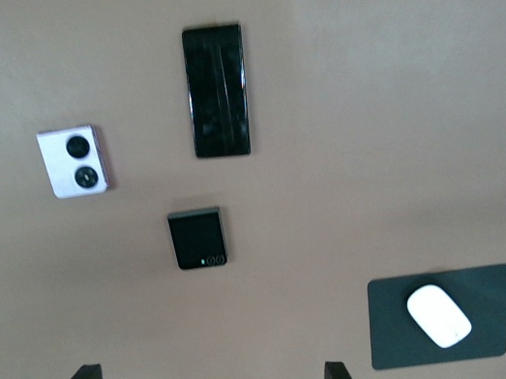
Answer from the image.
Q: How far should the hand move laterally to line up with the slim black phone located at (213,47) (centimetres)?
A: From here, 2.1 cm to the left.
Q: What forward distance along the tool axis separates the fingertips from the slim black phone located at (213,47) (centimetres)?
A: Close to 30.4 cm.
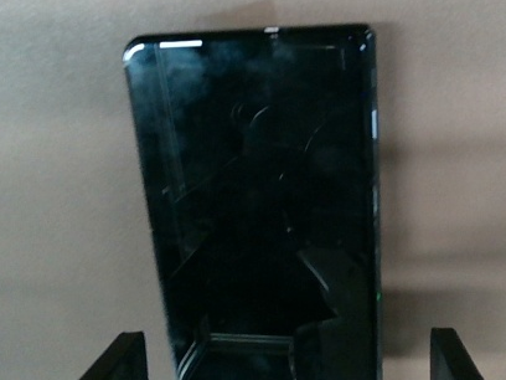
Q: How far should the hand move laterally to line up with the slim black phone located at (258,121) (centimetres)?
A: From here, 0.6 cm to the left.
